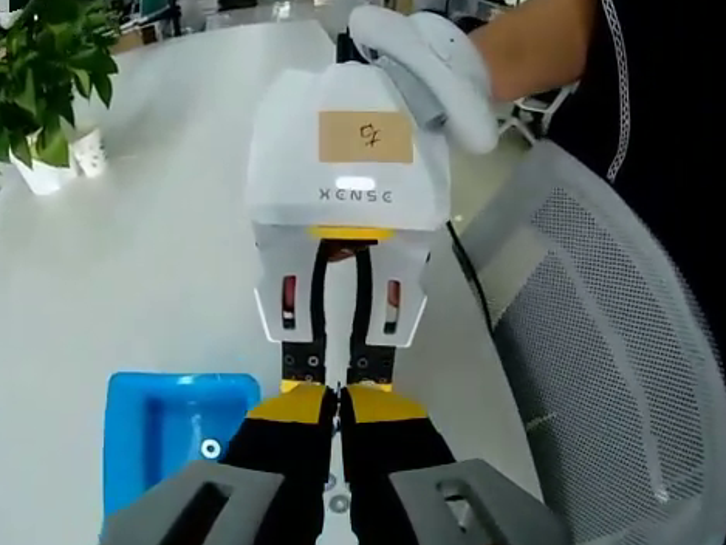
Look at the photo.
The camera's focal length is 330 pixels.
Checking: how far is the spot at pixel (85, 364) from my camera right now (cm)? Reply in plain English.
Around 22.8 cm.

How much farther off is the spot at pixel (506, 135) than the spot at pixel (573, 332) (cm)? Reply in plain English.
Around 178.4 cm, I think.

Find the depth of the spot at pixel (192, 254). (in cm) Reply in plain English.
32.5 cm or so.

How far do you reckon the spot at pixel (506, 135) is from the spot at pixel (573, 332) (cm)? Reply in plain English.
roughly 222.4 cm

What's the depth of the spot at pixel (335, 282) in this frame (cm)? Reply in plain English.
It's roughly 32.5 cm from the lens.

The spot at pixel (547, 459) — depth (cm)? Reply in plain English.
It's roughly 24.2 cm from the lens.

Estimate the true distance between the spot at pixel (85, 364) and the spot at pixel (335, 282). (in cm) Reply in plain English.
Estimated: 27.5 cm.

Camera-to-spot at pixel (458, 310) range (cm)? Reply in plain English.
About 31.8 cm.

